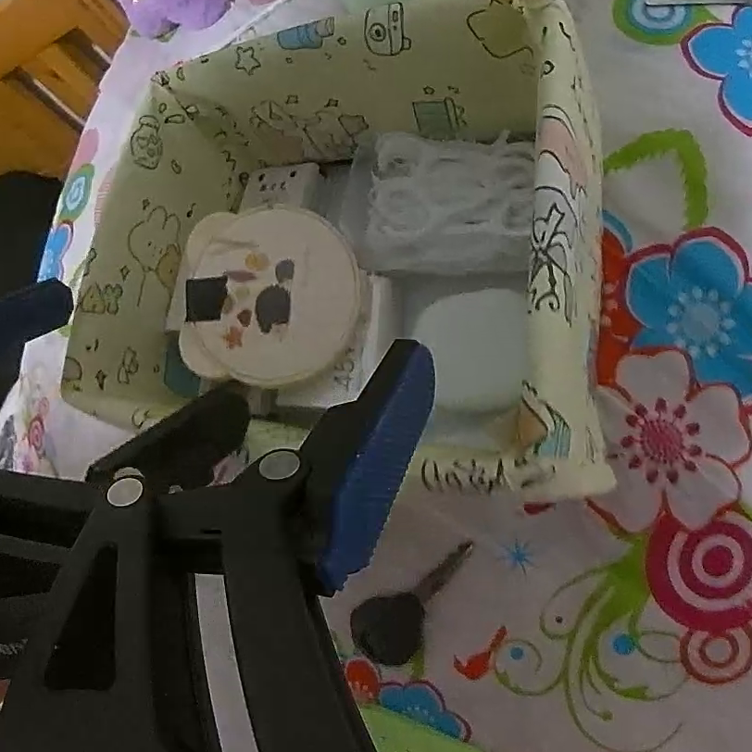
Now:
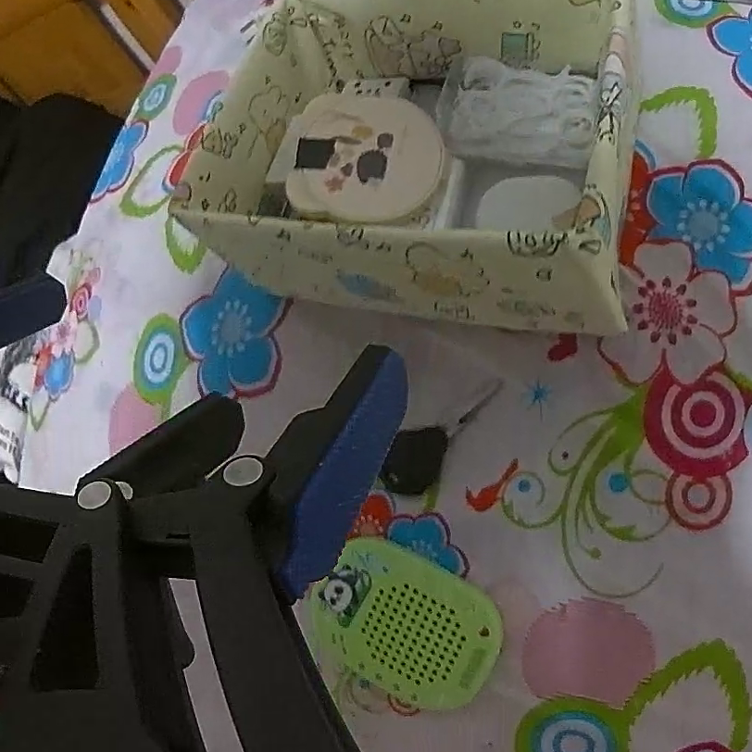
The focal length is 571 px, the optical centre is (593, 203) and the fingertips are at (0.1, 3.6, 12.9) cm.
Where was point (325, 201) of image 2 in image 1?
[226, 361]
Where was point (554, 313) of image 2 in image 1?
[508, 485]
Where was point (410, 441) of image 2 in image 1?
[383, 606]
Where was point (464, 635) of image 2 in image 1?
out of view
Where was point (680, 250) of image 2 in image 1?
[673, 361]
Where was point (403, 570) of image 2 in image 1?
[401, 739]
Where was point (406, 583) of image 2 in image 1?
[407, 750]
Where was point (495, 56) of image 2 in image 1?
[411, 129]
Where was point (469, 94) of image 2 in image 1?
[385, 184]
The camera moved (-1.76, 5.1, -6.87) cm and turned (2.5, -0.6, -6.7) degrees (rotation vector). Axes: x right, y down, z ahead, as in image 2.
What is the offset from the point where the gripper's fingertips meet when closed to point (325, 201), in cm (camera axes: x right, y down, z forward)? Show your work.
Match in image 1: (226, 361)
Lens distortion: too large to triangulate
Estimated depth ~ 24.1 cm
Right of the camera ~ -12.3 cm
Down from the camera ~ -0.1 cm
Offset = (right, down, depth) - fingertips = (-12.3, -0.1, 24.1) - (0.1, 3.6, 12.9) = (-12.4, -3.7, 11.2) cm
Between the fingers? no
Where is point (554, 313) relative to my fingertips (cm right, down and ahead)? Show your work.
Match in image 1: (508, 485)
Lens distortion: too large to triangulate
Estimated depth ~ 22.5 cm
Right of the camera = (x - centre x) * depth / focal length = (554 - 593) * 22.5 / 571 = -1.5 cm
Down from the camera = (y - centre y) * depth / focal length = (313 - 203) * 22.5 / 571 = 4.3 cm
Offset = (right, down, depth) - fingertips = (-1.5, 4.3, 22.5) - (0.1, 3.6, 12.9) = (-1.6, 0.7, 9.6) cm
Between the fingers? no
